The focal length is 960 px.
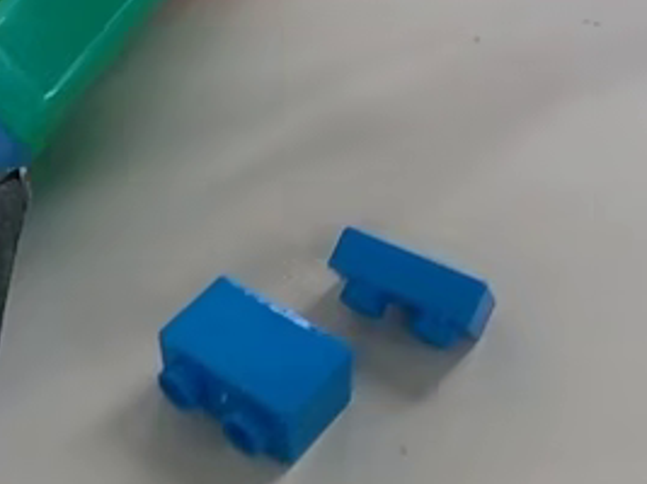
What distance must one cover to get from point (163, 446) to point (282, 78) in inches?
4.67

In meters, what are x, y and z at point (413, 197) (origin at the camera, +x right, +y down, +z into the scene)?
(0.021, -0.011, 0.229)

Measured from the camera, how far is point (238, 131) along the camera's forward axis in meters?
0.25

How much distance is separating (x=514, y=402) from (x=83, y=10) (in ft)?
0.43

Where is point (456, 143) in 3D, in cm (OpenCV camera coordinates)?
(3.4, -2.5, 24.3)

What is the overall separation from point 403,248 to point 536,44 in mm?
93

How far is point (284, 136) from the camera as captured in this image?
0.24 metres

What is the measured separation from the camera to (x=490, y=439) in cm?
18.1

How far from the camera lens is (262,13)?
287 mm

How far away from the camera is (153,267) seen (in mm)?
212

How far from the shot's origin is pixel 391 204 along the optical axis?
0.746 ft

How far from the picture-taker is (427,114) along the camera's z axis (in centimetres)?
25.2

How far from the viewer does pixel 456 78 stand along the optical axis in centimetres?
26.3

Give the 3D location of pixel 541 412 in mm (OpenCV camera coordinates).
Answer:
(41, 32, 185)

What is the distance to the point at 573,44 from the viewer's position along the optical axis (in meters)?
0.28

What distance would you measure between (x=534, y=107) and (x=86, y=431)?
0.468 feet
